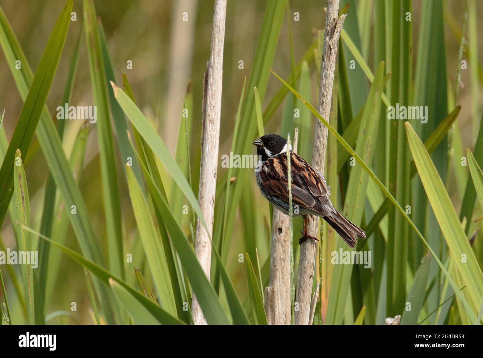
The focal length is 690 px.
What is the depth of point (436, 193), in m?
0.52
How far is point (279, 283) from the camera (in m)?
0.58
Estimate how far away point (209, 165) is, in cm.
59.1
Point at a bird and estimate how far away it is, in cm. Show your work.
Position in the image: (301, 188)
Edge pixels: (253, 142), (355, 246)
Size in pixels = √((355 - 253)² + (246 - 142)²) = 146 px
Physical size ≈ 13.8 cm
Depth = focal length × physical size / size in pixels = 690 × 13.8 / 146 = 65.2 cm
